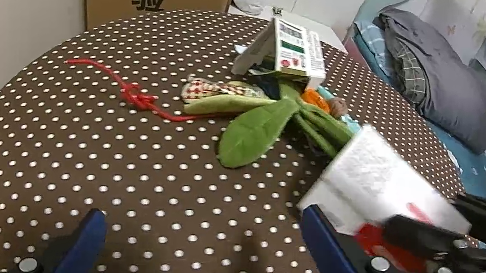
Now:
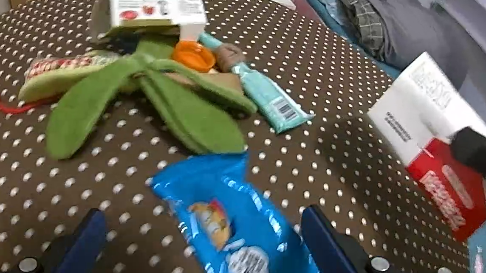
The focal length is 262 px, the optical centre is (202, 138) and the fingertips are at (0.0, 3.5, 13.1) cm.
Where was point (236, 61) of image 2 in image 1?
[344, 112]
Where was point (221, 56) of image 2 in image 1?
[334, 106]
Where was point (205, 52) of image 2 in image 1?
[321, 101]
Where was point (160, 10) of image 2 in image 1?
[301, 63]
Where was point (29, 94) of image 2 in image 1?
[197, 108]
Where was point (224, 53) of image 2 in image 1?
[336, 104]
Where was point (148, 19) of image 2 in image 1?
[294, 69]
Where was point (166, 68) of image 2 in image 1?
[314, 111]
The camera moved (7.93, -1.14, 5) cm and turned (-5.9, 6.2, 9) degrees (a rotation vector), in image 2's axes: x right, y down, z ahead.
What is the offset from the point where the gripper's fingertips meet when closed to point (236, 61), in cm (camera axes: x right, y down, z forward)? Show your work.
Match in image 1: (344, 112)
Lens distortion: too large to triangulate
Depth ≈ 18.3 cm
Right of the camera ≈ 2.4 cm
Down from the camera ≈ -5.6 cm
From the fingertips = (right, down, depth) − fingertips = (2.4, -5.6, 18.3) − (0.0, 3.5, 13.1) = (2.4, -9.1, 5.2) cm
Would closing now pinch that exact spot? no
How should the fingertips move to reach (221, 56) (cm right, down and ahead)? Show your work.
Match in image 1: (334, 106)
Lens distortion: too large to triangulate
Depth ≈ 18.5 cm
Right of the camera ≈ 1.4 cm
Down from the camera ≈ -6.0 cm
From the fingertips = (right, down, depth) − fingertips = (1.4, -6.0, 18.5) − (0.0, 3.5, 13.1) = (1.4, -9.5, 5.4) cm
Would closing now pinch that exact spot? no
